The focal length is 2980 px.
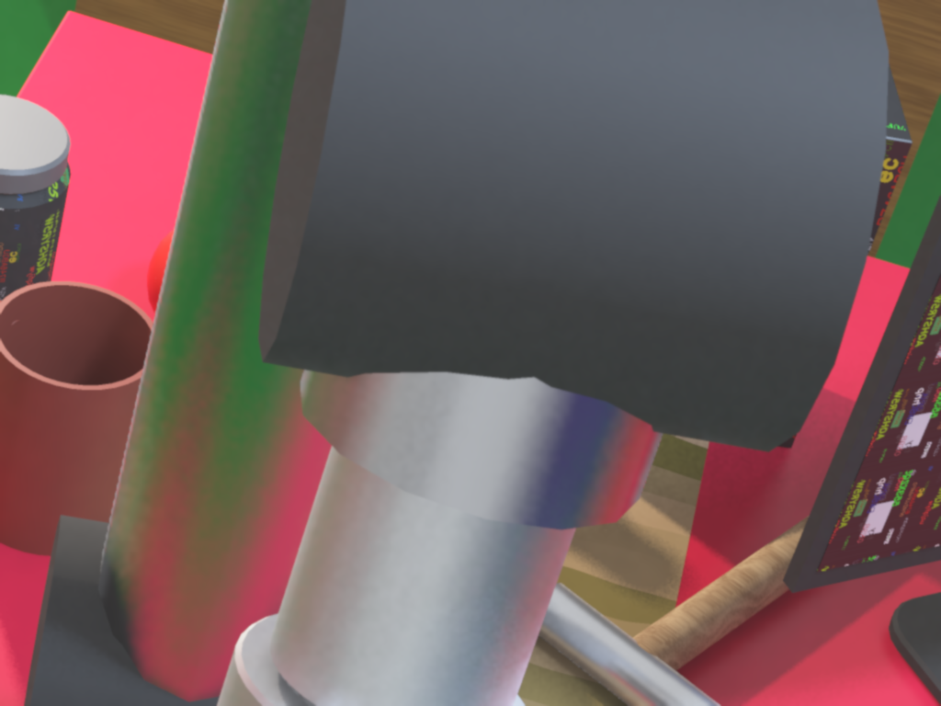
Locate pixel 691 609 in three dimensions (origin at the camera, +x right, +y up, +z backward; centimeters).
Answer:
(10.8, -12.5, -145.8)

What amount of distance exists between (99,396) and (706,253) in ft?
2.507

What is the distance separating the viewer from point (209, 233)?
1.009 m

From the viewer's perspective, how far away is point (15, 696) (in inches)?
52.92

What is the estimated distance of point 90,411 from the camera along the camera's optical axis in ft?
4.479

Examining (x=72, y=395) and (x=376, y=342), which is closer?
(x=376, y=342)

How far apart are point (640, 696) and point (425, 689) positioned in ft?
2.403

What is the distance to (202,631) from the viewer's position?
3.697 ft

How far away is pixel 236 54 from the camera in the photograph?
3.167 ft

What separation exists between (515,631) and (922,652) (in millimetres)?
834

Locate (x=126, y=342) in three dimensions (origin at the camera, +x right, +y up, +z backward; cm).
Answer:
(-16.4, 0.5, -142.2)

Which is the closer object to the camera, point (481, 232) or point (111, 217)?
point (481, 232)

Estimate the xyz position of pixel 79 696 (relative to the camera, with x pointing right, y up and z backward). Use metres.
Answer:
(-0.151, -0.132, -1.148)

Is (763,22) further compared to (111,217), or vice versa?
(111,217)

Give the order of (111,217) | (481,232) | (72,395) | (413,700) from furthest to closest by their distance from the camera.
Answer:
(111,217) → (72,395) → (413,700) → (481,232)

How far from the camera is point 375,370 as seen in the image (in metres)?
0.661

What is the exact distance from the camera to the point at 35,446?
54.22 inches

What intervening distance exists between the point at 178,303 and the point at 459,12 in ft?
1.412

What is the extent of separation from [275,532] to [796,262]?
490 mm

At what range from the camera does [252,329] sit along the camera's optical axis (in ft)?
3.355

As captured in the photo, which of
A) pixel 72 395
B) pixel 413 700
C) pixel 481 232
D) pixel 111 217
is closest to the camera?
pixel 481 232

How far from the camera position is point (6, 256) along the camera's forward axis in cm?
145.9

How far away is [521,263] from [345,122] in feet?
0.158
